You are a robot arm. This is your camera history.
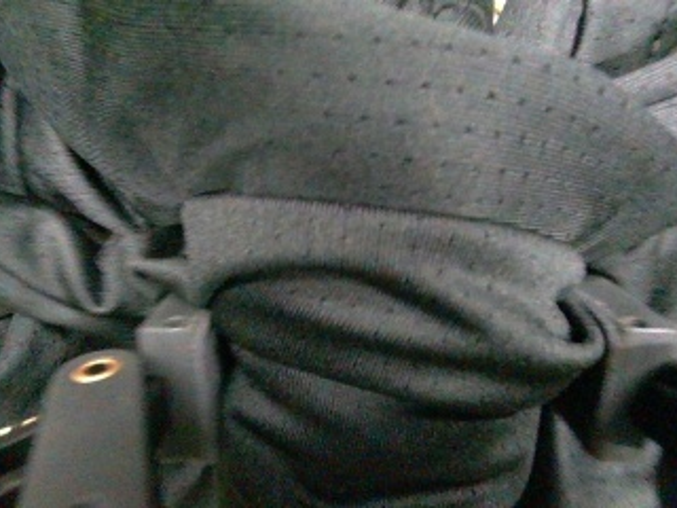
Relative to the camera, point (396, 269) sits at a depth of 66 mm.
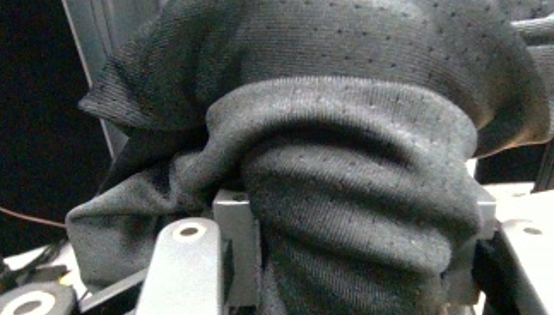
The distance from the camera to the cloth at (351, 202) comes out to 67 mm.
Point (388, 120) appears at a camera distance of 66 mm.
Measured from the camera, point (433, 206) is 63 mm away.
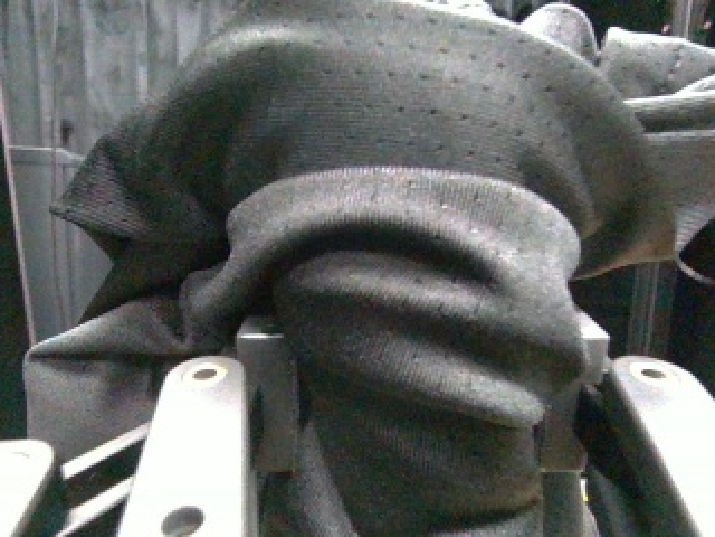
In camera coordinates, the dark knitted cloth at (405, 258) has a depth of 68 mm.
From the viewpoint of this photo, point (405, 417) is 70 mm away.
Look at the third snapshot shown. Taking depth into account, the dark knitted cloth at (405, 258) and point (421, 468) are 31 mm apart.
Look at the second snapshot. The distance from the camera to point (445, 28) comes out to 68 mm.
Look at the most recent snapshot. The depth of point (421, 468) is 71 mm.
